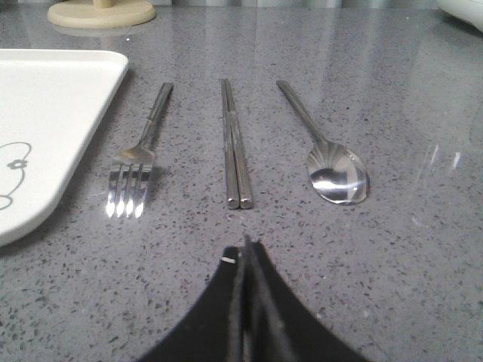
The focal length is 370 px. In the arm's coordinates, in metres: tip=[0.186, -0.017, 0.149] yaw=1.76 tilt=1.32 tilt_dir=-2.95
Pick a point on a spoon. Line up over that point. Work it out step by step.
Spoon: at (339, 177)
Spot straight below the gripper: (250, 353)
Error right in the image: about 0.059 m
Error up in the image: about 0.112 m
Image right, in the arm's axes = (cos(yaw), sin(yaw)) = (cos(1.76), sin(1.76)) = (-0.188, 0.982)
Image up, in the arm's axes = (-sin(yaw), cos(yaw)) = (-0.982, -0.188)
Move = error right * image right + error up * image up = 0.059 * (-0.188, 0.982) + 0.112 * (-0.982, -0.188) = (-0.121, 0.037) m
Goal = tip + move = (0.186, -0.017) + (-0.121, 0.037) = (0.065, 0.020) m
Length of the move = sqrt((-0.121)^2 + 0.037^2) = 0.127 m
Lined up already (within 0.02 m)? 0.127 >= 0.02, so no
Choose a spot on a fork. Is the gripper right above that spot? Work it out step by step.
Fork: at (131, 167)
Spot straight below the gripper: (250, 353)
Error right in the image: about -0.067 m
Error up in the image: about 0.102 m
Image right, in the arm's axes = (cos(yaw), sin(yaw)) = (cos(1.76), sin(1.76)) = (-0.188, 0.982)
Image up, in the arm's axes = (-sin(yaw), cos(yaw)) = (-0.982, -0.188)
Move = error right * image right + error up * image up = -0.067 * (-0.188, 0.982) + 0.102 * (-0.982, -0.188) = (-0.088, -0.085) m
Goal = tip + move = (0.186, -0.017) + (-0.088, -0.085) = (0.098, -0.102) m
Length of the move = sqrt((-0.088)^2 + (-0.085)^2) = 0.122 m
Lined up (within 0.02 m)? 0.122 >= 0.02, so no
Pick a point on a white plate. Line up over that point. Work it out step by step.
White plate: at (56, 92)
Spot straight below the gripper: (250, 353)
Error right in the image: about -0.162 m
Error up in the image: about 0.229 m
Image right, in the arm's axes = (cos(yaw), sin(yaw)) = (cos(1.76), sin(1.76)) = (-0.188, 0.982)
Image up, in the arm's axes = (-sin(yaw), cos(yaw)) = (-0.982, -0.188)
Move = error right * image right + error up * image up = -0.162 * (-0.188, 0.982) + 0.229 * (-0.982, -0.188) = (-0.194, -0.202) m
Goal = tip + move = (0.186, -0.017) + (-0.194, -0.202) = (-0.008, -0.219) m
Length of the move = sqrt((-0.194)^2 + (-0.202)^2) = 0.280 m
Lined up already (within 0.02 m)? 0.280 >= 0.02, so no
